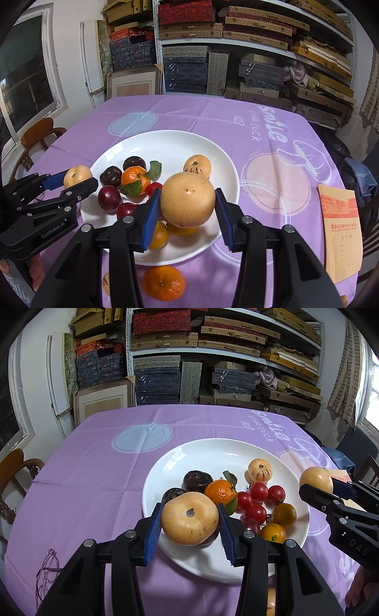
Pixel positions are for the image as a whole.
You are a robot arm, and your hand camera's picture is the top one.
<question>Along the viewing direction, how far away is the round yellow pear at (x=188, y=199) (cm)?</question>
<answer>The range from the camera to the round yellow pear at (x=188, y=199) is 9.7 centimetres.</answer>
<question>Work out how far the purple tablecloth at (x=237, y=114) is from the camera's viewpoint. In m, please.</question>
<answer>In camera coordinates, the purple tablecloth at (x=237, y=114) has a depth of 0.448 metres.</answer>
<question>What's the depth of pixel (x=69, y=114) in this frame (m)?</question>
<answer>The camera sees pixel (x=69, y=114) at a depth of 0.985 metres.</answer>
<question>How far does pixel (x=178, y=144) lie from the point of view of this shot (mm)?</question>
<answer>The range from the camera to pixel (x=178, y=144) is 299 millimetres.</answer>
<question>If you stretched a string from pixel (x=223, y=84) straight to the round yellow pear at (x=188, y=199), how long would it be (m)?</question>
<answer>The distance of pixel (x=223, y=84) from the round yellow pear at (x=188, y=199) is about 1.268 metres.</answer>
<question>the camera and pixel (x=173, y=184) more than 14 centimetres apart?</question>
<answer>No.</answer>
